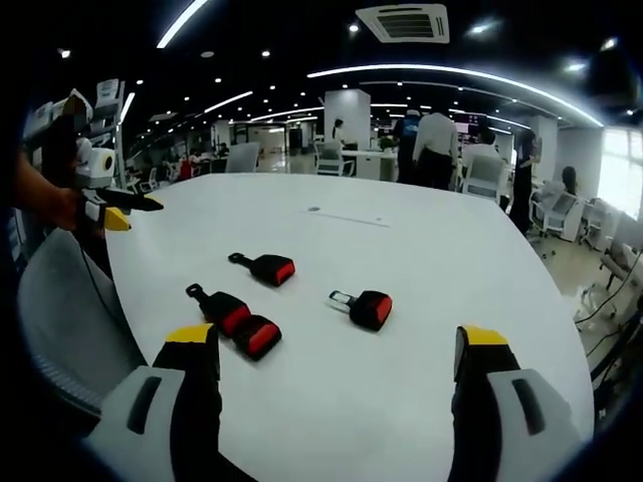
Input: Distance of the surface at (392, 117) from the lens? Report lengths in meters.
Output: 5.813
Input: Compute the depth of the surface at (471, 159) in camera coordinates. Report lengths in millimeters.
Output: 1854
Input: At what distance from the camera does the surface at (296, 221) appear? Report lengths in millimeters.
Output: 615
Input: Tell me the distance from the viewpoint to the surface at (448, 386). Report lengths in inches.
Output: 6.4
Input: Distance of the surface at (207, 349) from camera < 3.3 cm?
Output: no
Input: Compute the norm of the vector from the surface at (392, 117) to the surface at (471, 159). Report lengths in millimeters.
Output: 4938
